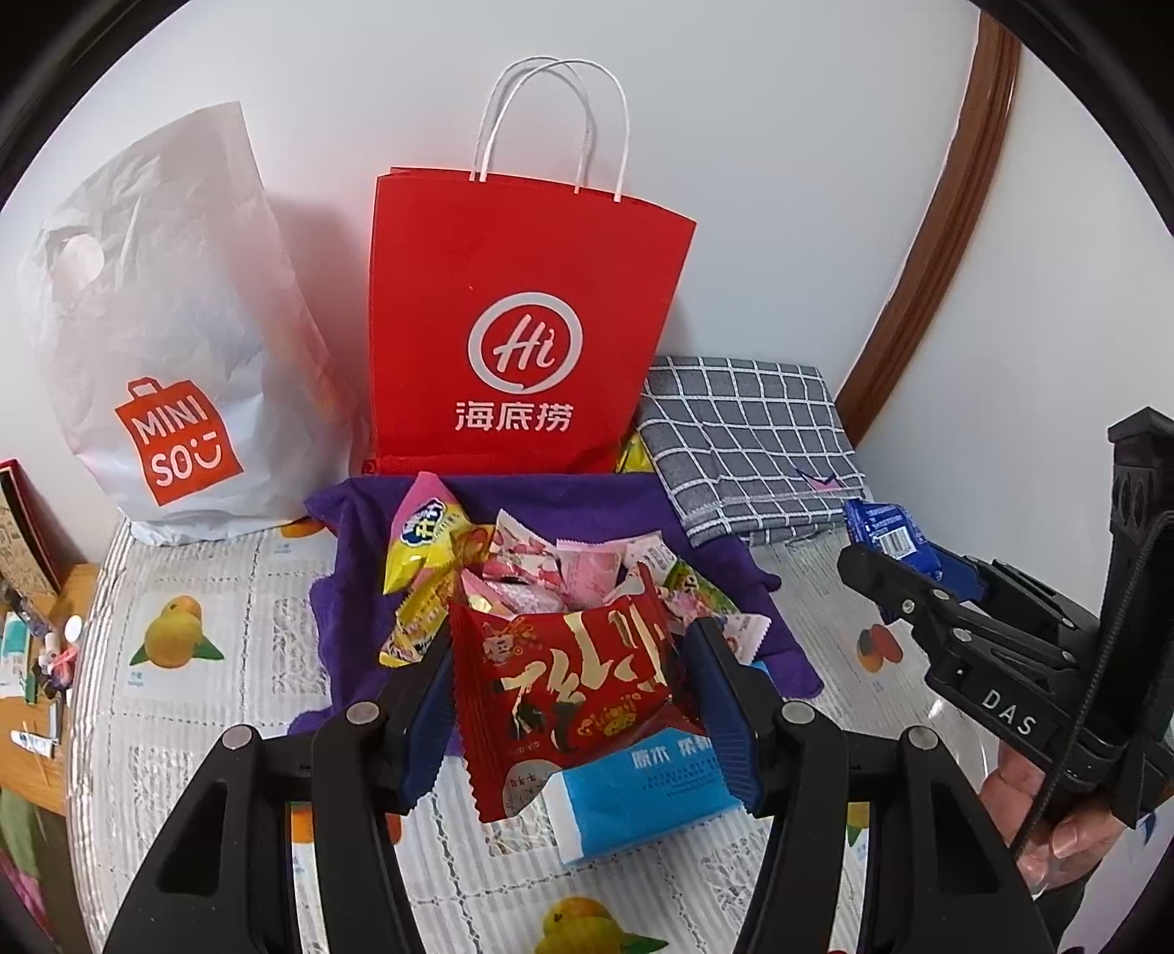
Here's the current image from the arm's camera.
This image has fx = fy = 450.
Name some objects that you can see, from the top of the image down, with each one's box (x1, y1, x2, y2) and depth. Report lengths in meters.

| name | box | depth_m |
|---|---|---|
| red paper bag | [369, 59, 695, 473] | 0.298 |
| gray checkered cloth | [638, 357, 870, 545] | 0.480 |
| yellow snack packet | [615, 432, 655, 473] | 0.447 |
| yellow snack packet | [384, 472, 473, 594] | 0.287 |
| purple cloth | [291, 473, 823, 732] | 0.268 |
| pink candy packet | [482, 509, 564, 593] | 0.315 |
| yellow snack packet | [451, 524, 495, 568] | 0.312 |
| pink candy packet | [556, 539, 627, 610] | 0.342 |
| green snack packet | [664, 558, 739, 614] | 0.347 |
| yellow snack packet | [379, 567, 459, 668] | 0.227 |
| pink candy packet | [481, 580, 567, 614] | 0.257 |
| pink candy packet | [715, 613, 771, 664] | 0.275 |

